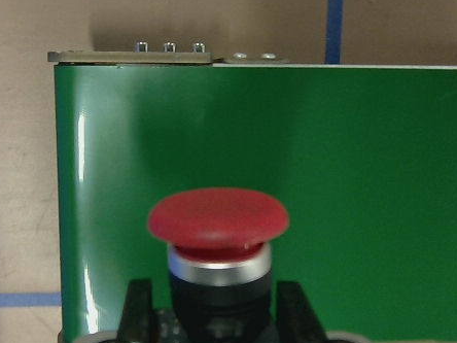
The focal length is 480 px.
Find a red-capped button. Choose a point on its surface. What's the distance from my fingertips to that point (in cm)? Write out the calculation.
Where the fingertips would meet: pixel (220, 308), depth ≈ 16.0 cm
Red-capped button: pixel (205, 217), depth ≈ 12.5 cm
Forward = object depth - fingertip depth = 12.5 - 16.0 = -3.5 cm
Right of the fingertips ≈ -0.7 cm
Down from the fingertips ≈ -3.6 cm
Straight-line distance = √(forward² + right² + down²) = √((-3.5)² + (-0.7)² + (-3.6)²) = 5.1 cm
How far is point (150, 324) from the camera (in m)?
0.13
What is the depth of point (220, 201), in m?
0.14
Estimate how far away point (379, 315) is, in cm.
26.2
